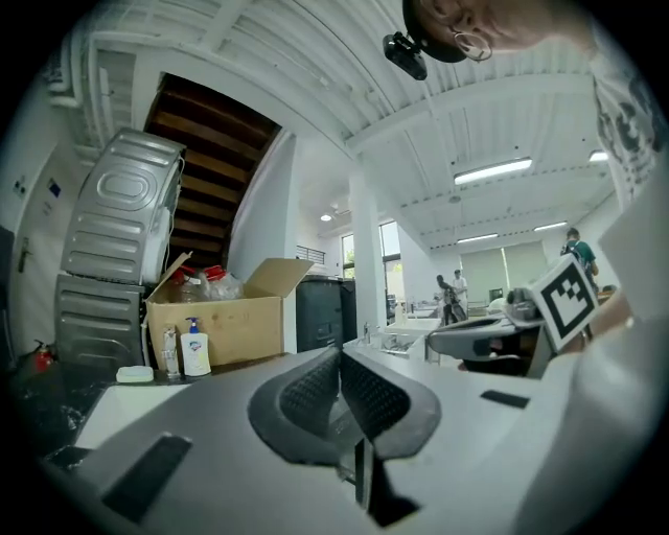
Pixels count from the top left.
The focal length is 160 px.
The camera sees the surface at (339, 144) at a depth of 1.4 metres.
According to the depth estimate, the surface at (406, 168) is 2.0 metres from the camera.
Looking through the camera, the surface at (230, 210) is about 1.8 metres away.
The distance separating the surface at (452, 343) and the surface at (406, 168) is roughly 2.6 metres.
